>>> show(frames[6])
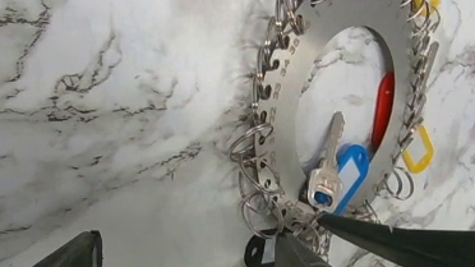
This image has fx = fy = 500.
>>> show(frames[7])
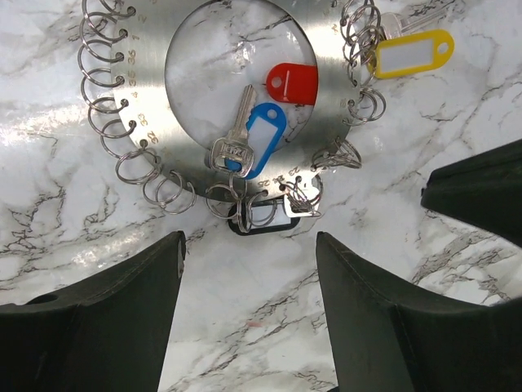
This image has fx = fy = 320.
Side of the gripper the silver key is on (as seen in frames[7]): right
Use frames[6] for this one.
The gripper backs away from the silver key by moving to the left.
